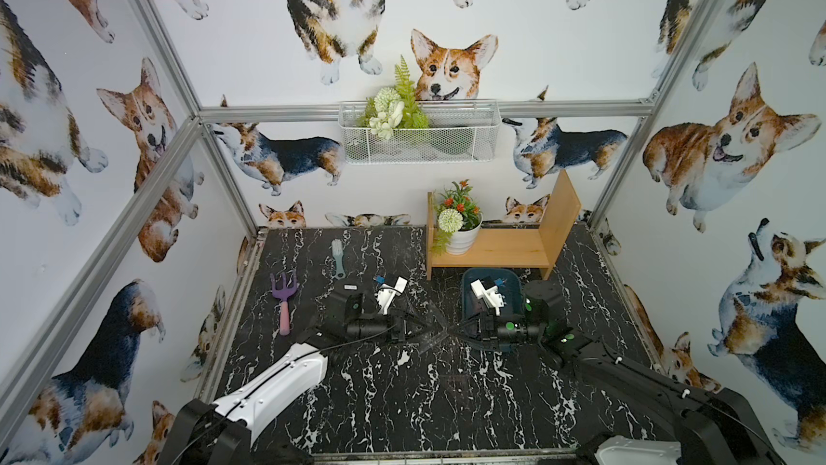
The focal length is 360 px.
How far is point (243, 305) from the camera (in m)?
1.060
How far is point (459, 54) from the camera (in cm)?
86.7
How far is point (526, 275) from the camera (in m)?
1.108
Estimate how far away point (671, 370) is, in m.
0.946
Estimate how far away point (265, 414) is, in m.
0.479
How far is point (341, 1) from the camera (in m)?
0.770
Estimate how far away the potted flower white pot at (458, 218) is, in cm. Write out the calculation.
Actual size ≈ 21.3 cm
Edges: (457, 255), (459, 180)
Size in the image = √((459 − 457)² + (255 − 180)²) = 75 px
Distance from the camera = focal length × actual size ÷ size in the image = 360 × 21.3 ÷ 75 = 102.2 cm
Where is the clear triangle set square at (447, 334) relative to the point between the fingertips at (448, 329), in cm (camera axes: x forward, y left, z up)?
23.1, -2.3, -6.0
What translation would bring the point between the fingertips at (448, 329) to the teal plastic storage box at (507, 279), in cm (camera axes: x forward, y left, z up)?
26.8, -19.6, 8.7
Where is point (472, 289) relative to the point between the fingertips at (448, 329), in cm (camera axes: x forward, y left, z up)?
2.2, -5.4, 8.0
